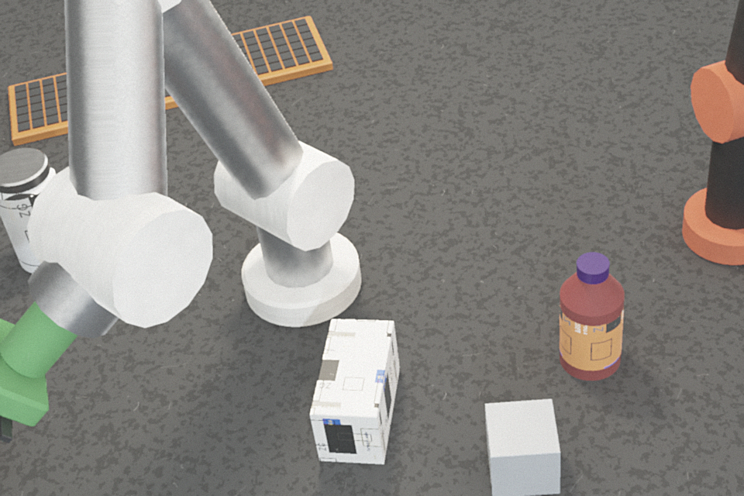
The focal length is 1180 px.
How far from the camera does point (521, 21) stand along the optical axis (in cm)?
165.4

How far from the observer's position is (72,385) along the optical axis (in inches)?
48.40

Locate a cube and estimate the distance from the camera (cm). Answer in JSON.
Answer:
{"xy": [523, 448], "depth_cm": 103.6}

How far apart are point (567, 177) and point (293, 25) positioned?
0.500m

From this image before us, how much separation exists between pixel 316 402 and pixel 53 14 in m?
0.973

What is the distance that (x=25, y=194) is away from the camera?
4.200 feet

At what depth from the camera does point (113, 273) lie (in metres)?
0.856

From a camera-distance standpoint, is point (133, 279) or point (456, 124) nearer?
point (133, 279)

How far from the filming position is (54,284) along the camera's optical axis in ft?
2.960

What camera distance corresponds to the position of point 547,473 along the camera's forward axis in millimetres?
1050

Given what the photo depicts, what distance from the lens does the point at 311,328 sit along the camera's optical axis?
1254 millimetres

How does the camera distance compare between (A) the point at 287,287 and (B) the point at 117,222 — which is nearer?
(B) the point at 117,222

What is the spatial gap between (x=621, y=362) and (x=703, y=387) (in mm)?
82

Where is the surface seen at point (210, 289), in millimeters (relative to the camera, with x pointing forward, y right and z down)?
(1315, -180, 46)

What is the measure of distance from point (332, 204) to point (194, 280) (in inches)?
11.53

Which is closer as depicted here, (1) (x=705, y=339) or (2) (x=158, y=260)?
(2) (x=158, y=260)

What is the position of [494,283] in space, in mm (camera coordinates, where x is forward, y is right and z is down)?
(1277, 133, 38)

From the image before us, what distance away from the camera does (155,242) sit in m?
0.874
